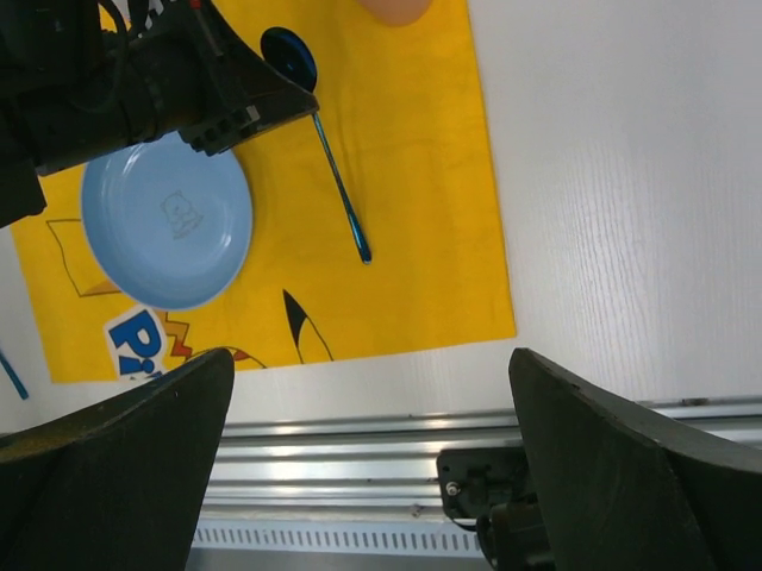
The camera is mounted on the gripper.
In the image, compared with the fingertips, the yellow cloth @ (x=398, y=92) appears higher.
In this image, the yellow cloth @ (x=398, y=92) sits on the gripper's right.
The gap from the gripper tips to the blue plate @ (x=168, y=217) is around 16.2 in.
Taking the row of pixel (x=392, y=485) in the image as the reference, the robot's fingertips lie above it.
